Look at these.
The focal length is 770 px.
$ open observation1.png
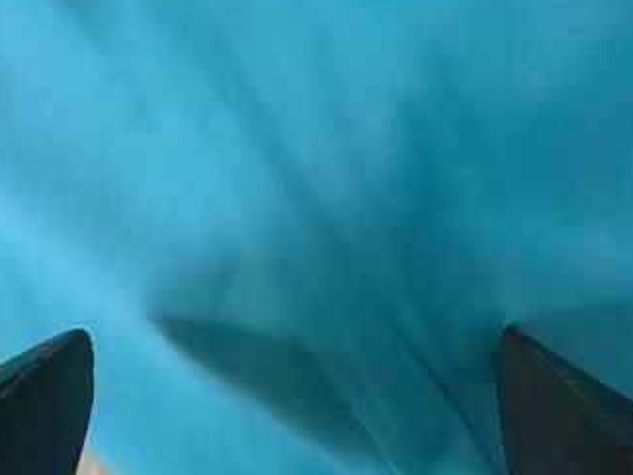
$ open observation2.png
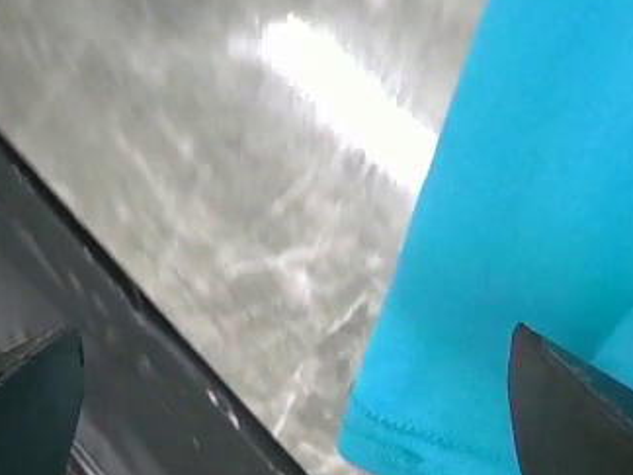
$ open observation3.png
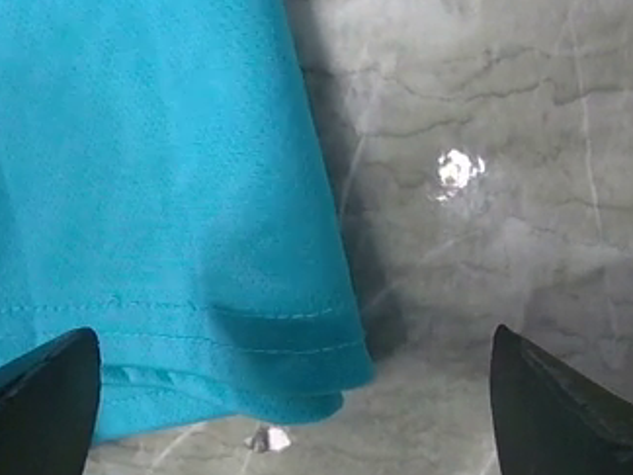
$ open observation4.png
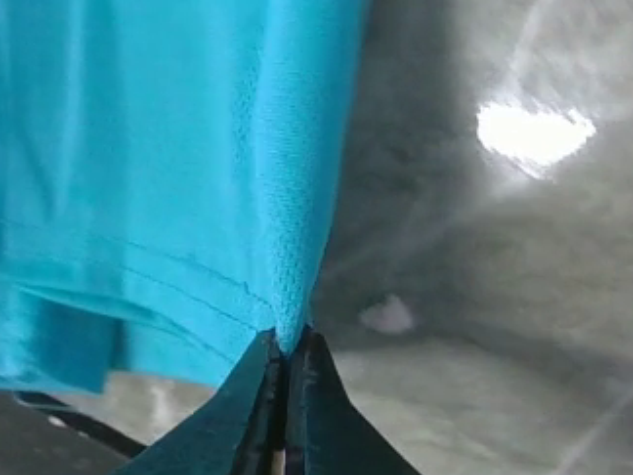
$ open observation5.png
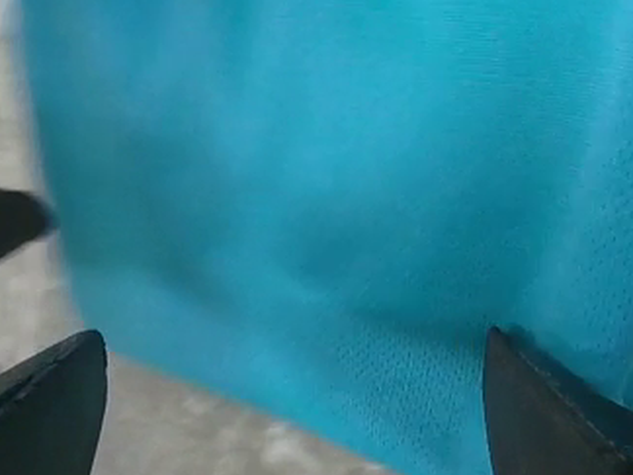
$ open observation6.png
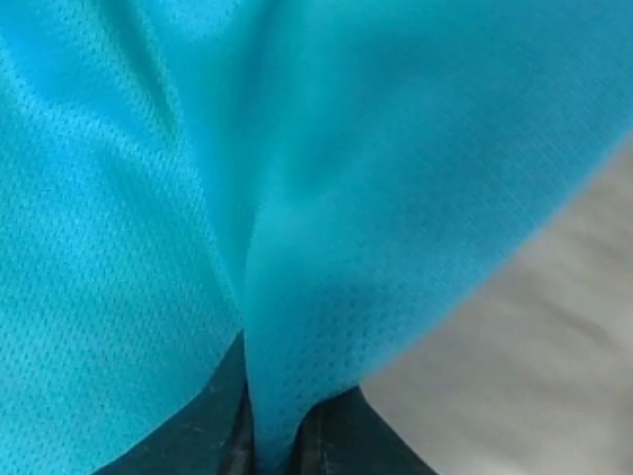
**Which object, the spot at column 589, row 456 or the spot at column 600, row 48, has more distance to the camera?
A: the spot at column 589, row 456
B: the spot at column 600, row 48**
A

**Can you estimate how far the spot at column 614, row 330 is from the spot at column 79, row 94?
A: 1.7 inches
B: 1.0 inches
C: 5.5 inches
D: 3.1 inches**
C

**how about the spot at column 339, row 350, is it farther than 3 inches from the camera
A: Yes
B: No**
A

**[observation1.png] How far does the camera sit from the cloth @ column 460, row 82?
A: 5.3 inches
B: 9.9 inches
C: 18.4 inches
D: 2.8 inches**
A

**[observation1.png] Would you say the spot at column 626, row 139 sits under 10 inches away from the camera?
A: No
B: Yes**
B

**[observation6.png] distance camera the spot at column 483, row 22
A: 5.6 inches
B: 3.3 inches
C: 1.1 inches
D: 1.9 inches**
A

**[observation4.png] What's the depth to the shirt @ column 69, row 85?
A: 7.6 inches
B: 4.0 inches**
A

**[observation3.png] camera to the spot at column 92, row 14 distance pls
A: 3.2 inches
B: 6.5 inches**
B

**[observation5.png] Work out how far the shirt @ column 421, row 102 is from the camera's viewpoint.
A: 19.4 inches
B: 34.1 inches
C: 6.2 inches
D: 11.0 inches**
C

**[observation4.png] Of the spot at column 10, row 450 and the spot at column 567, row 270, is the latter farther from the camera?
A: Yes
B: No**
B

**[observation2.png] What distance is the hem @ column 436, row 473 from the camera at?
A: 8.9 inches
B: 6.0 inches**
A

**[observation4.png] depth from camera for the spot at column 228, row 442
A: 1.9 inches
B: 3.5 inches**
B

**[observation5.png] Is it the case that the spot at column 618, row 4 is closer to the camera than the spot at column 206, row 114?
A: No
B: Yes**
B

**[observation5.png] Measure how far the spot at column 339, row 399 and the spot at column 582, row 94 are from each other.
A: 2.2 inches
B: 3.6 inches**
B

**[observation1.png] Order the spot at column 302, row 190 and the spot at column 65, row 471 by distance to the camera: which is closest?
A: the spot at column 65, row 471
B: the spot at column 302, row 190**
A

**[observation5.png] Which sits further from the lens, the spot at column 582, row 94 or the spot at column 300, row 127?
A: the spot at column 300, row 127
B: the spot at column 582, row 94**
A

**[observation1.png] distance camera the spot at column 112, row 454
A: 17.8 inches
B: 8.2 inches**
B

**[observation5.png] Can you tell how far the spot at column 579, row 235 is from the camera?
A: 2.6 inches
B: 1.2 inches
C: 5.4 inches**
C

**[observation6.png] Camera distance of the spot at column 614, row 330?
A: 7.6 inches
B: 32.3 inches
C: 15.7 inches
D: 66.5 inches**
A

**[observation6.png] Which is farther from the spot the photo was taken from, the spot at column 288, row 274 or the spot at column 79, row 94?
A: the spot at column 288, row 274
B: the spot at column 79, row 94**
B

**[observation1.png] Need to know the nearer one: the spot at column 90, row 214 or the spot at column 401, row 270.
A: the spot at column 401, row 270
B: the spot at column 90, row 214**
A

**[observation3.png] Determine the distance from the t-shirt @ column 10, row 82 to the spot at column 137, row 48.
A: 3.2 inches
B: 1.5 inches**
B

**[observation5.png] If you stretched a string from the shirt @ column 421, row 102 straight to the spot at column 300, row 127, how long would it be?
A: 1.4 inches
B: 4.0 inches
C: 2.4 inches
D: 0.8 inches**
A

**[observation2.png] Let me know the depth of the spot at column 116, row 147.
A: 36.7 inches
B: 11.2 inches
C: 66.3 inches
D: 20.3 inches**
B

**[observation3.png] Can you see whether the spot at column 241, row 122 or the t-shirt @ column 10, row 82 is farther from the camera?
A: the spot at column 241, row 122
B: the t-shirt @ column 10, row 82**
B

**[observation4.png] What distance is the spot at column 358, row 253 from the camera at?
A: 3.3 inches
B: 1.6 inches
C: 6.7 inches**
C

